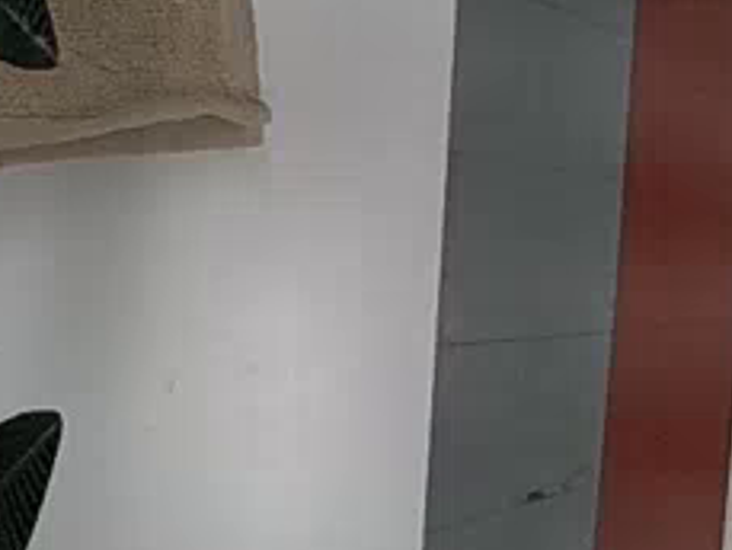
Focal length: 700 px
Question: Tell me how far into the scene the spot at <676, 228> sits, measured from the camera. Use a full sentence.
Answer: The distance between the lens and the spot at <676, 228> is 217 cm.

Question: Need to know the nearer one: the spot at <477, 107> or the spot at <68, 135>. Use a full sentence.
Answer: Between the spot at <68, 135> and the spot at <477, 107>, the nearer to the camera turns out to be the spot at <68, 135>.

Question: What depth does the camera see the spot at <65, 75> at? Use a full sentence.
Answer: The range from the camera to the spot at <65, 75> is 25 cm.

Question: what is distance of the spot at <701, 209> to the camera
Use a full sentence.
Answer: The spot at <701, 209> is at a depth of 227 cm.

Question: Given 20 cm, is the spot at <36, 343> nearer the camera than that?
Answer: Nope

